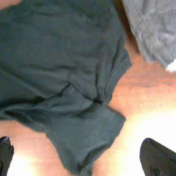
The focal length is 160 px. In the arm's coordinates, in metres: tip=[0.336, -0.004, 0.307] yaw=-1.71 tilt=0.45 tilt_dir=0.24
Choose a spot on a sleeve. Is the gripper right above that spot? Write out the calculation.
Sleeve: pixel (87, 132)
Going straight down, the gripper lands at: (98, 100)
Gap right in the picture: about -0.025 m
Gap up in the picture: about -0.078 m
Picture right, in the arm's axes = (cos(yaw), sin(yaw)) = (cos(-1.71), sin(-1.71)) = (-0.139, -0.990)
Picture up, in the arm's axes = (-sin(yaw), cos(yaw)) = (0.990, -0.139)
Move = gap right * picture right + gap up * picture up = -0.025 * (-0.139, -0.990) + (-0.078) * (0.990, -0.139) = (-0.074, 0.036) m
Target = tip + move = (0.336, -0.004) + (-0.074, 0.036) = (0.262, 0.032) m
Distance to move = sqrt((-0.074)^2 + 0.036^2) = 0.082 m
Lined up (within 0.02 m)? 0.082 >= 0.02, so no
